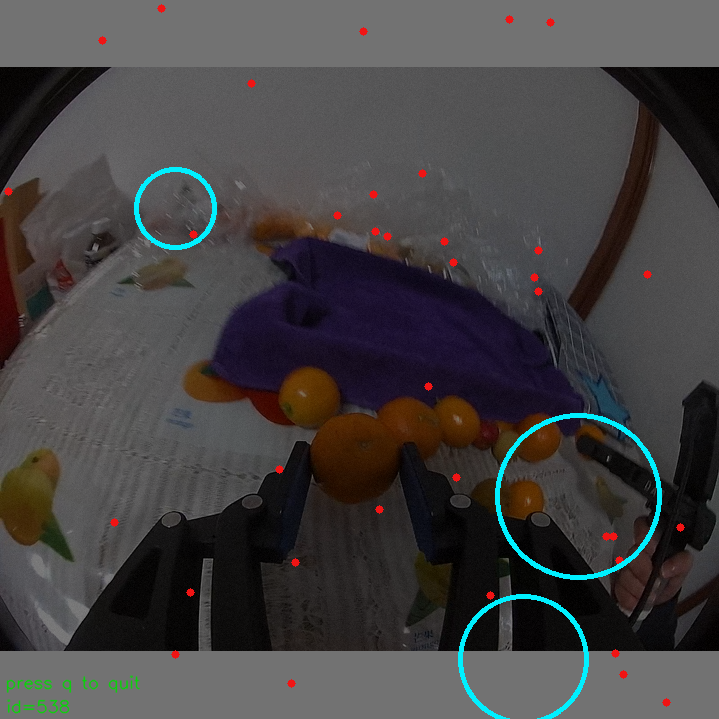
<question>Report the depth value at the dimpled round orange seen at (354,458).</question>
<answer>Depth: 10.2 cm.</answer>
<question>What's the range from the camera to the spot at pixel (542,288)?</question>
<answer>About 36.2 cm.</answer>
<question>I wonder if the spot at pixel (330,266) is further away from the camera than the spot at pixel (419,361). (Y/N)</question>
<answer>Y</answer>
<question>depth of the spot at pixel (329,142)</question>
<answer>34.1 cm or so.</answer>
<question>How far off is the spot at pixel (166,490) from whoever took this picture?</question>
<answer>About 10.4 cm from the camera.</answer>
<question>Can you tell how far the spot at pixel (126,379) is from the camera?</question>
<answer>Around 13.3 cm.</answer>
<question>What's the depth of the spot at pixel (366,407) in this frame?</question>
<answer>Close to 18.9 cm.</answer>
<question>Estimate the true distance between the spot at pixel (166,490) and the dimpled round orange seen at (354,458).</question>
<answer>Around 9.5 cm, point to point.</answer>
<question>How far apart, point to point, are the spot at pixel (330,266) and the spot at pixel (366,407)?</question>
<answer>Approximately 19.9 cm.</answer>
